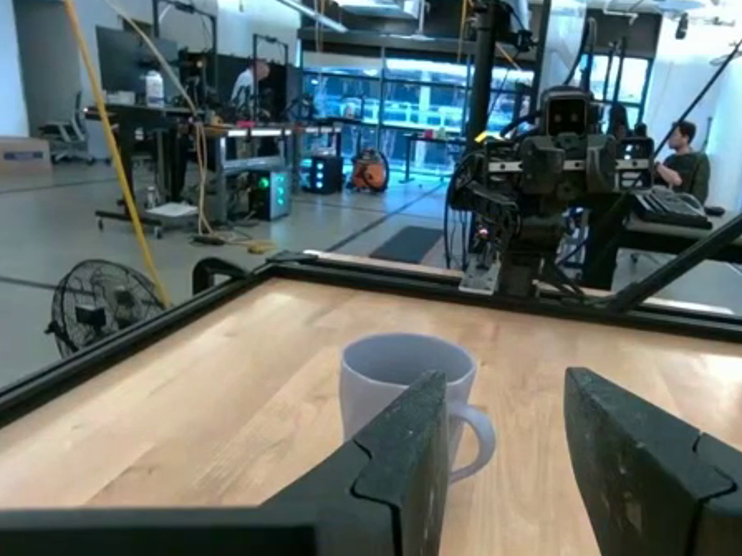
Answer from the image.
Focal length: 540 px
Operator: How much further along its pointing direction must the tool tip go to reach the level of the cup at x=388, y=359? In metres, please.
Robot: around 0.250 m
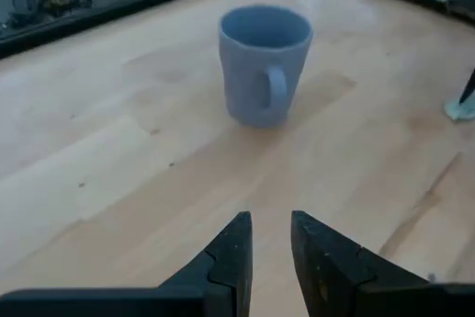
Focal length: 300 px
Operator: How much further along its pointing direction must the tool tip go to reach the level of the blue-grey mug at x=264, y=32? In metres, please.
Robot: around 0.244 m
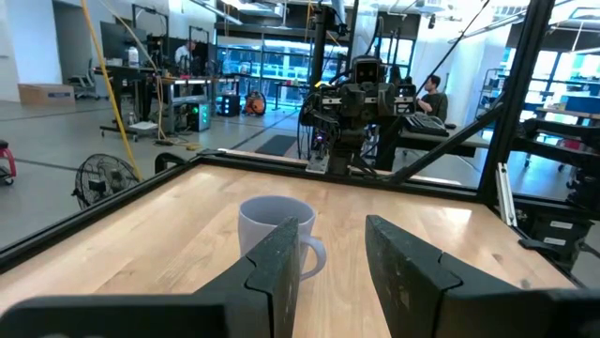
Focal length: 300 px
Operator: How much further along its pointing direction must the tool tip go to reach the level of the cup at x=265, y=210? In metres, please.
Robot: around 0.250 m
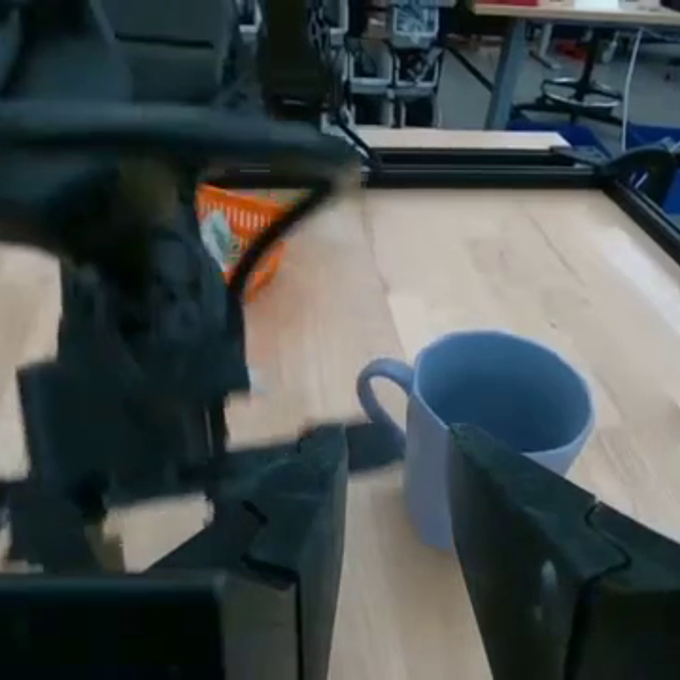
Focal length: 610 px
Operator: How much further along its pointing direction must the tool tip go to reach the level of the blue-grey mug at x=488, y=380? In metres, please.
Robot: around 0.210 m
